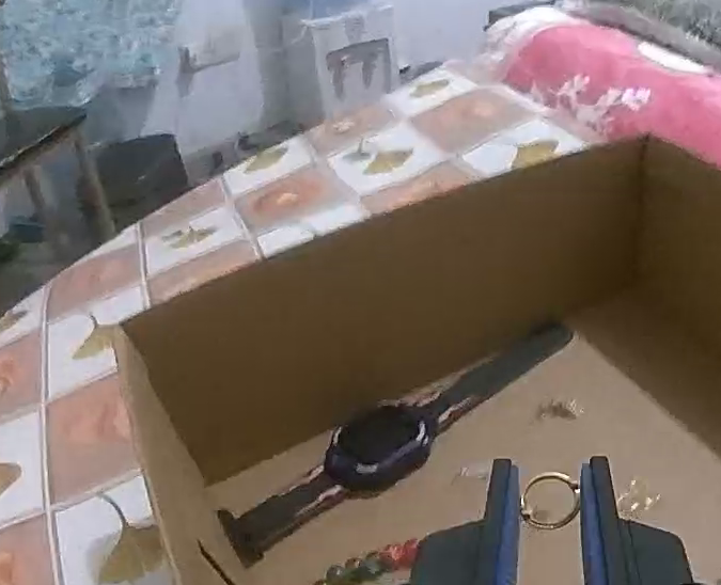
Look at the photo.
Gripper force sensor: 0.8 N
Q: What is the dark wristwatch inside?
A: The dark wristwatch is in the open cardboard box.
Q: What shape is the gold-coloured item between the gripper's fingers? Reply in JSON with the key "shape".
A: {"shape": "ring"}
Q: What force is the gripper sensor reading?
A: The gripper force sensor reads 0.8 N.
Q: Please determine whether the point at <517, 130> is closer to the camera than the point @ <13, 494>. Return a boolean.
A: False
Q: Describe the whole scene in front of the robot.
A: An open cardboard box holds a dark watch, a beaded item and a few small shiny items, and a gripper is at a gold ring. The box rests on a surface covered in a checked pattern with leaf designs. Behind it are a pink patterned fabric item and a blurry, cluttered room.
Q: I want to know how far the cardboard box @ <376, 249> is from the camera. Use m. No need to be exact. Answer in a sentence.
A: The camera is separated from the cardboard box @ <376, 249> by 0.31 meters.
